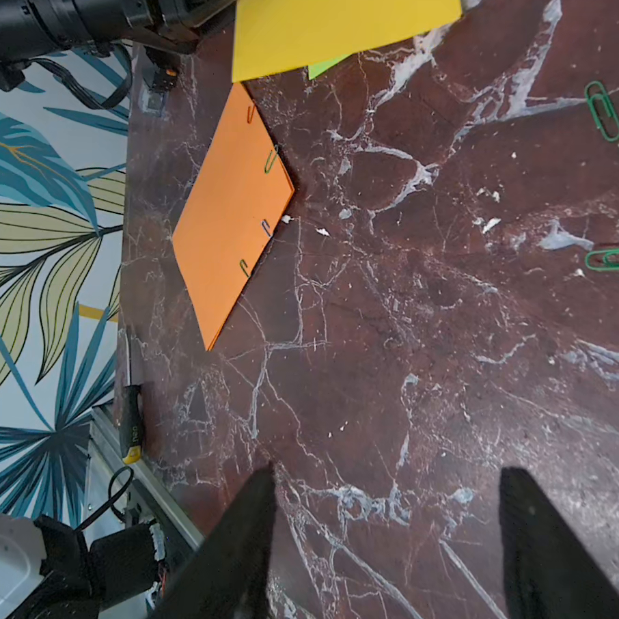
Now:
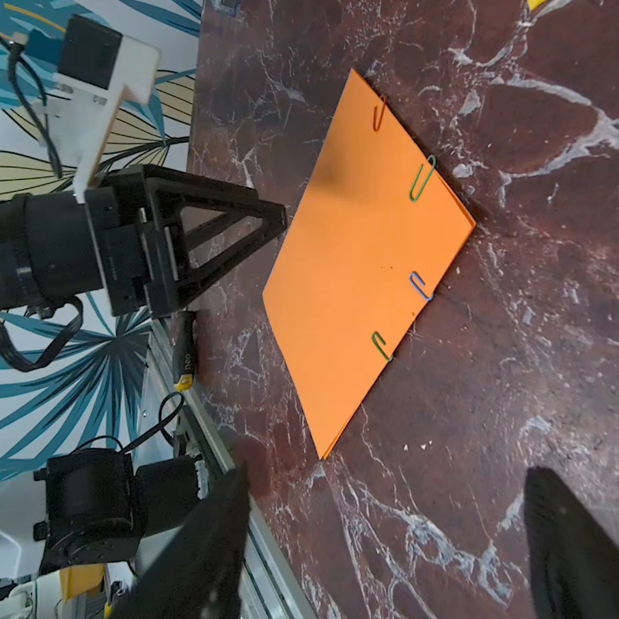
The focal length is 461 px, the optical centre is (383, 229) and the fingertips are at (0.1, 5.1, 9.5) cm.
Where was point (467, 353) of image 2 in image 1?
[362, 345]
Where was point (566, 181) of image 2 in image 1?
[406, 209]
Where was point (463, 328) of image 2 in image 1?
[358, 326]
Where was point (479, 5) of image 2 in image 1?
[342, 100]
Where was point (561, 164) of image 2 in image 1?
[402, 199]
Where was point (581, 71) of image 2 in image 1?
[405, 138]
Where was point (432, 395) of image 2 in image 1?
[342, 384]
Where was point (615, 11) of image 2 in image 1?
[417, 101]
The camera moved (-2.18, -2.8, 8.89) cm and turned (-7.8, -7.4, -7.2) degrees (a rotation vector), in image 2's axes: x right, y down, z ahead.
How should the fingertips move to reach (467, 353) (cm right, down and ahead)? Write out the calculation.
In image 1: (362, 345)
Lens distortion: small
Without the rotation = (362, 345) rotated by (7.8, 7.4, 7.2) degrees = (411, 280)
Shift in y = 280 - 353 = -73 px
Pixels from centre = 280 - 229 = 51 px
Depth = (focal length · move down - pixels from centre · move ahead) / shift = (461 · (-2.8) - 51 · 8.89) / (-73) = (-1290.8 - 453.39) / (-73) = -1744.19 / (-73) = 23.9 cm
Right of the camera ≈ 4.3 cm
Down from the camera ≈ 6.0 cm
Offset = (right, down, depth) - fingertips = (4.3, 6.0, 23.9) - (0.1, 5.1, 9.5) = (4.2, 0.9, 14.4) cm
Between the fingers? no
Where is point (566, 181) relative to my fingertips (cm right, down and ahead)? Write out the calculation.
In image 1: (406, 209)
Lens distortion: small
Without the rotation = (406, 209) rotated by (7.8, 7.4, 7.2) degrees = (474, 152)
Shift in x = 474 - 566 = -92 px
Pixels from centre = 474 - 383 = 91 px
Depth = (focal length · move right - pixels from centre · move ahead) / shift = (461 · (-2.18) - 91 · 8.89) / (-92) = (-1004.98 - 808.99) / (-92) = -1813.97 / (-92) = 19.7 cm
Right of the camera ≈ 7.8 cm
Down from the camera ≈ -1.9 cm
Offset = (right, down, depth) - fingertips = (7.8, -1.9, 19.7) - (0.1, 5.1, 9.5) = (7.7, -7.0, 10.2) cm
Between the fingers? no
